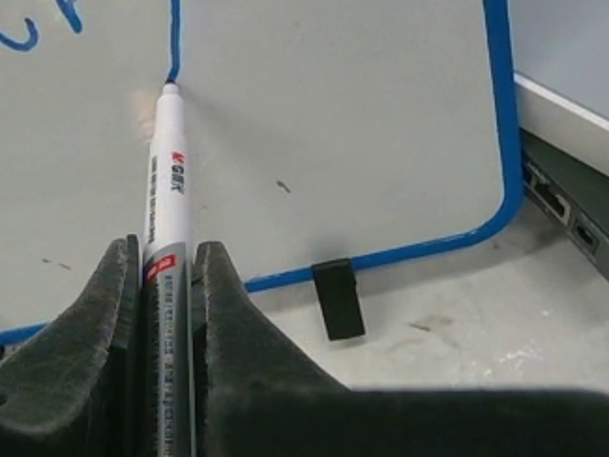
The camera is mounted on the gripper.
Input: The spot at 608,42 to the spot at 373,118, how far? Use millimeters. No need to be exact.
Output: 72 mm
Input: What's the 3D distance the spot at 445,73 to the spot at 566,265? Use millimeters. No need to be exact.
Output: 102 mm
Input: If you stretched a string from the spot at 267,70 straight to the spot at 165,72, how long would it be? Use millimeters. No need to be exact.
Output: 27 mm
